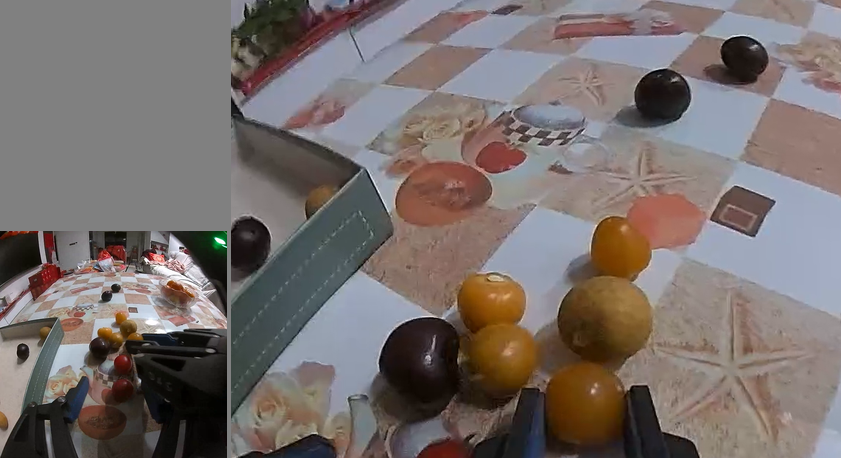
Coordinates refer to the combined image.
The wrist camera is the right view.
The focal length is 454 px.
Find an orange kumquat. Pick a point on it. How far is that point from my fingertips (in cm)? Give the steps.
Where the fingertips would meet: at (585, 415), depth: about 12.9 cm
Orange kumquat: at (586, 403), depth: about 11.4 cm
Ahead = object depth - fingertip depth = 11.4 - 12.9 = -1.5 cm
Right of the fingertips: about 0.0 cm
Down from the fingertips: about -0.7 cm
Total distance = sqrt(ahead^2 + right^2 + down^2) = sqrt((-1.5)^2 + 0.0^2 + (-0.7)^2) = 1.7 cm
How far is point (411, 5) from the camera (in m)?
1.628
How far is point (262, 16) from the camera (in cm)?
121.9
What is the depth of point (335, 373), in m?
0.151
